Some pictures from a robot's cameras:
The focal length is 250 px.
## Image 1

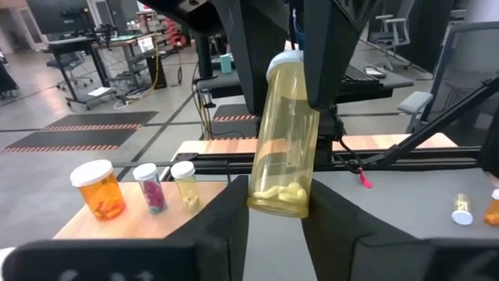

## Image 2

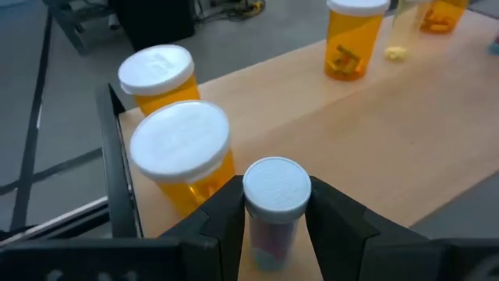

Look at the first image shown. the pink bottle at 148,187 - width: 0.022 m
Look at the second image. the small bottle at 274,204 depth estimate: 0.088 m
